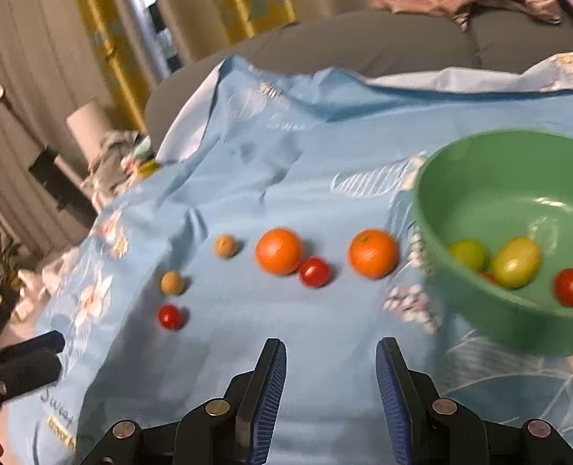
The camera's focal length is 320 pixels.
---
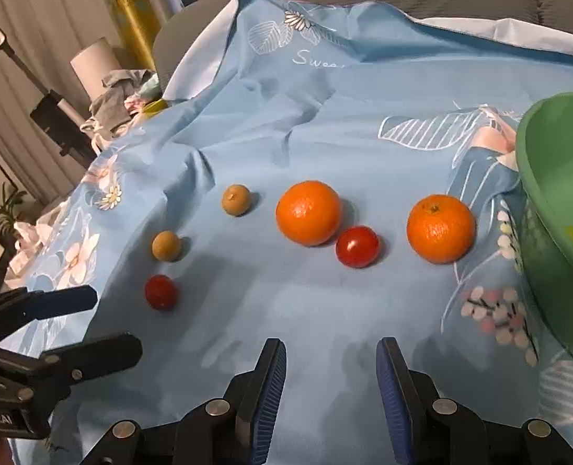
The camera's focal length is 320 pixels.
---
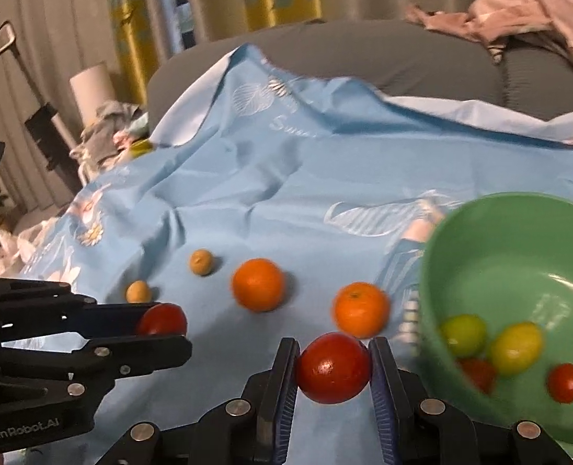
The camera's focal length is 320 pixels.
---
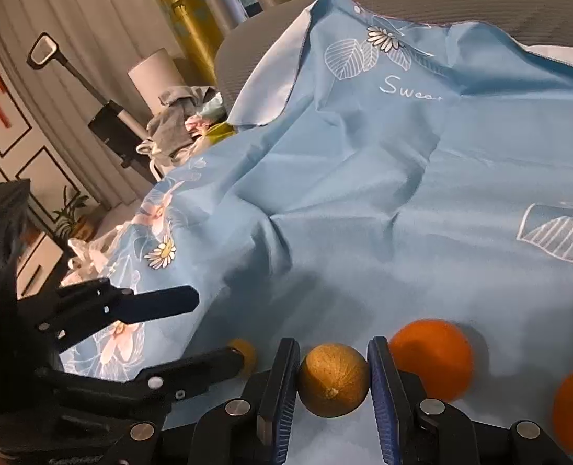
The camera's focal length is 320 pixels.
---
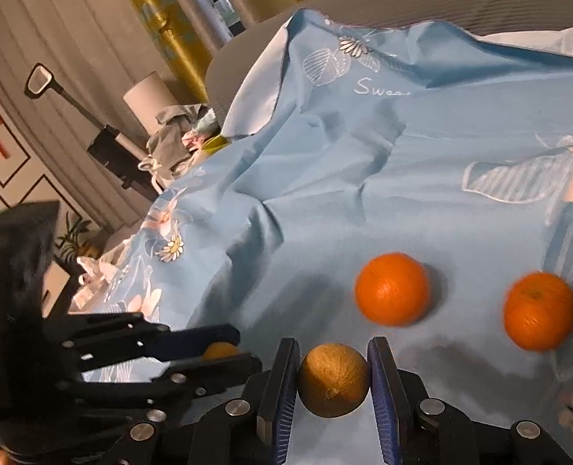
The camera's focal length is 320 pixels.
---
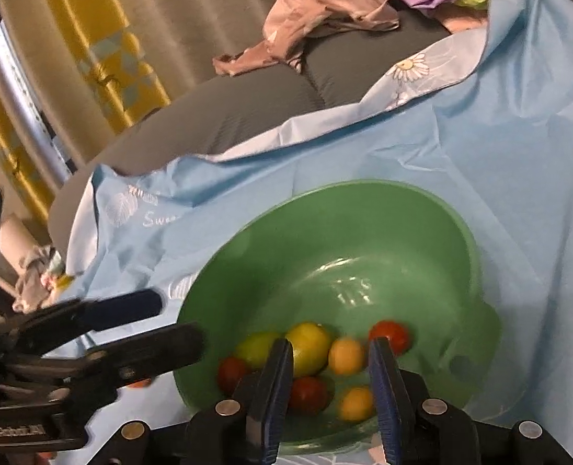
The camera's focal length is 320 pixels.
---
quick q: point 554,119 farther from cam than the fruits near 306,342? yes
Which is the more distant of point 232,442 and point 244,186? point 244,186
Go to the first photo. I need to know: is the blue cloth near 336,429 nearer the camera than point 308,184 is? yes
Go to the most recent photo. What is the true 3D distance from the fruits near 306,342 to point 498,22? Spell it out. fifty-one centimetres
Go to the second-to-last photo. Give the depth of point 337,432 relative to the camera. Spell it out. sixteen centimetres
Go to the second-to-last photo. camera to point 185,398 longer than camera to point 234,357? no
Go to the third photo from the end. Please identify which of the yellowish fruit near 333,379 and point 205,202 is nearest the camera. the yellowish fruit near 333,379
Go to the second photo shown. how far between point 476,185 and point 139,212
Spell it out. thirty-two centimetres
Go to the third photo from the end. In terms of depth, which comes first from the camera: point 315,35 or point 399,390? point 399,390
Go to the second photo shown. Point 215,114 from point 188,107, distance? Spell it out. six centimetres
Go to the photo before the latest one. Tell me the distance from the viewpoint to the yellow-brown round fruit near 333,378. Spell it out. ten centimetres
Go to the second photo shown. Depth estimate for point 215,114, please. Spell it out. forty-six centimetres
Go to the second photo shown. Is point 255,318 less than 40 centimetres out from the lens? yes
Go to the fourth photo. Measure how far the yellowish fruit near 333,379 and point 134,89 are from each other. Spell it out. one hundred fifty-four centimetres
